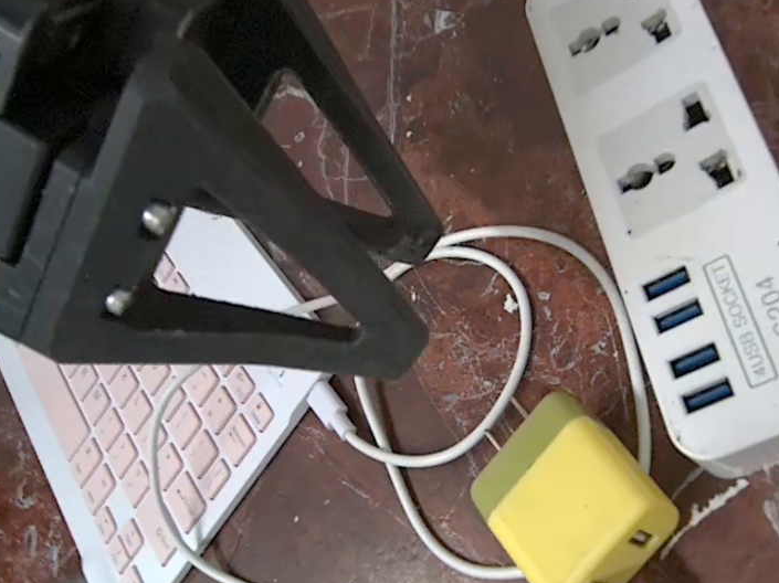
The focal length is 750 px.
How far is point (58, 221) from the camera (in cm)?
13.8
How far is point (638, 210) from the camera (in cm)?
21.0
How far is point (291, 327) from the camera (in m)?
0.170
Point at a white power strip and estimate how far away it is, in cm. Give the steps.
Position in the image: (749, 345)
Opposite edges: (600, 228), (775, 164)
Size in pixels = sqrt((775 - 600)^2 + (228 - 164)^2) = 186 px
Real size: about 4.8 cm
Distance from the camera = focal length * real size / size in pixels = 750 * 4.8 / 186 = 19.4 cm
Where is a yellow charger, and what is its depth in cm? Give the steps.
Position in the image: (579, 516)
Opposite edges: (510, 439), (630, 579)
Size in pixels = sqrt((630 - 510)^2 + (579 - 439)^2) = 184 px
Real size: about 4.8 cm
Distance from the camera = focal length * real size / size in pixels = 750 * 4.8 / 184 = 19.6 cm
